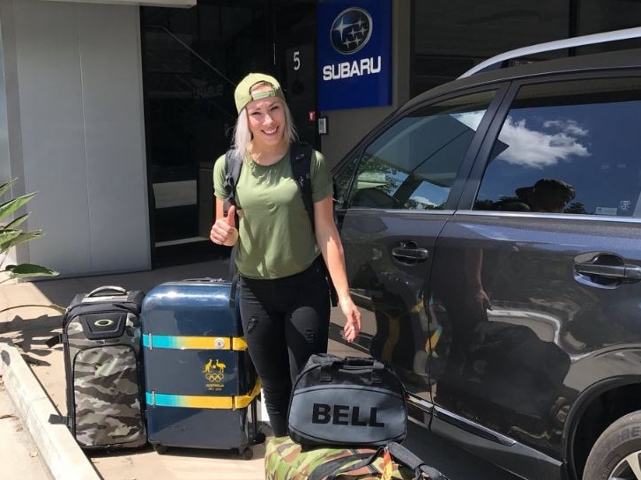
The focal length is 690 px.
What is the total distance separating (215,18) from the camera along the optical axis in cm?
844

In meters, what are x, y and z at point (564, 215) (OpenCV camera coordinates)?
(0.86, -0.09, 2.42)

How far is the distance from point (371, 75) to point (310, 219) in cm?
508

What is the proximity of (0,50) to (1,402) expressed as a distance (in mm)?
3989

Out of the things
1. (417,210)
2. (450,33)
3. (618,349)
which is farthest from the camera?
(450,33)

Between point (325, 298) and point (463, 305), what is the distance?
58 cm

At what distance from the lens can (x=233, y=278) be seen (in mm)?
3118

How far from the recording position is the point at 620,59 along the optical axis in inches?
94.5

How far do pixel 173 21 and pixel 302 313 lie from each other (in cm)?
620

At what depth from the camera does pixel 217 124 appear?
332 inches

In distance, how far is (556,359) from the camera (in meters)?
2.32

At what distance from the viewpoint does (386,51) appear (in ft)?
24.1

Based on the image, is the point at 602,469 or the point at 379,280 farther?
the point at 379,280

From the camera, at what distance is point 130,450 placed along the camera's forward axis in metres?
3.63

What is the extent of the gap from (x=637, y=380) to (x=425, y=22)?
6.32m

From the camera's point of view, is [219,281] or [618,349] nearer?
[618,349]

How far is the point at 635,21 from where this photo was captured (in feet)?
31.2

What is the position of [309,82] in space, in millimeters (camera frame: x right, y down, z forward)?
(-130, -1956, 8535)

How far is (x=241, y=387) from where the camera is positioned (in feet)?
11.1

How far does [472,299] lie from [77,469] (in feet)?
6.46

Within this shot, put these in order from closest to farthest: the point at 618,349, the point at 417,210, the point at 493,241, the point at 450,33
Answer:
1. the point at 618,349
2. the point at 493,241
3. the point at 417,210
4. the point at 450,33

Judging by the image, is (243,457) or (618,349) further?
(243,457)

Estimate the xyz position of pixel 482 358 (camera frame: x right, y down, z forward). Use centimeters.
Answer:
(61, 45, 258)
